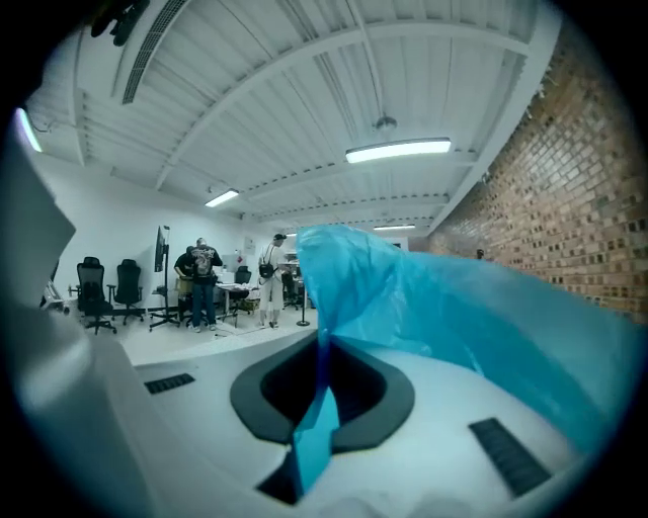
Q1. From where this photo was taken, how far away is point column 401, row 167?
[A] 2.05 m [B] 0.20 m [C] 0.95 m [D] 0.44 m
A1. [A] 2.05 m

Q2. From where this photo was taken, how far away is point column 223, row 276?
[A] 1.95 m [B] 2.91 m [C] 1.31 m
A2. [B] 2.91 m

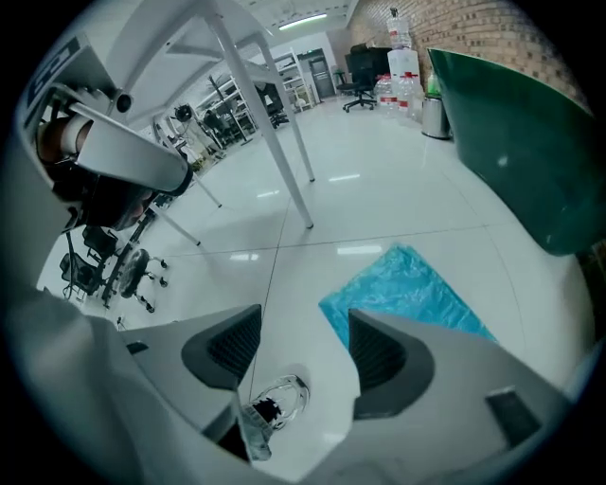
Q3. From where this photo was taken, how far away is point column 311, row 231?
[A] 0.51 m [B] 0.18 m [C] 0.30 m
A3. [A] 0.51 m

Q4. From where this photo was taken, how far away is point column 301, row 110?
[A] 1.62 m [B] 0.83 m [C] 3.17 m [D] 0.42 m
A4. [C] 3.17 m

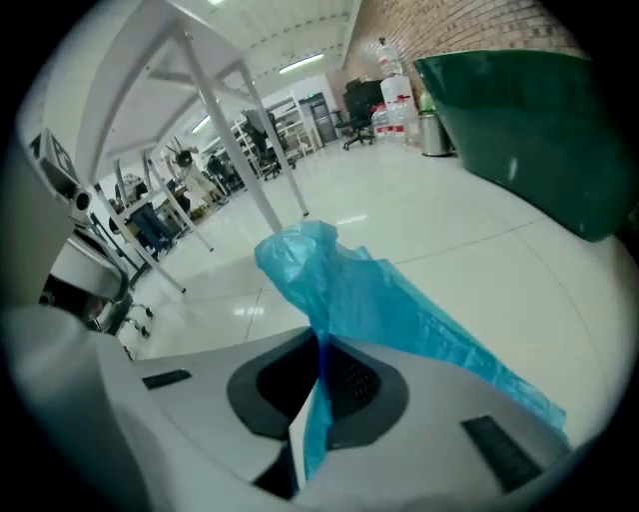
Q5. From where this photo was taken, how far away is point column 407, row 133?
[A] 0.23 m [B] 0.99 m [C] 0.11 m [D] 0.48 m
A5. [B] 0.99 m

Q6. From where this photo was taken, how far away is point column 362, row 244?
[A] 0.67 m [B] 0.16 m [C] 0.42 m [D] 0.26 m
A6. [C] 0.42 m

